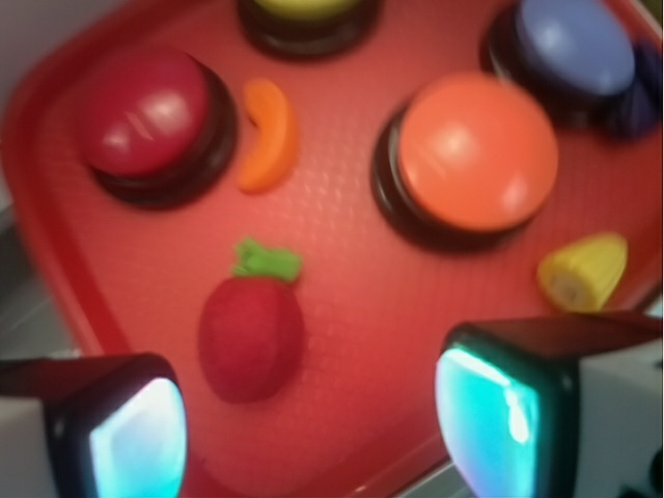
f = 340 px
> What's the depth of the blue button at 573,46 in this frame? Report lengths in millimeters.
153
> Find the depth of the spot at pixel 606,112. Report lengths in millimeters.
165
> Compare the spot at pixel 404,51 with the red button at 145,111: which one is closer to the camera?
red button at 145,111
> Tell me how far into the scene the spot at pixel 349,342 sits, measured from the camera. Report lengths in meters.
0.168
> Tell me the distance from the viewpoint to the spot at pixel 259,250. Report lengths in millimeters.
156
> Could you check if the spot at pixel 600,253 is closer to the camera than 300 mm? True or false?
true
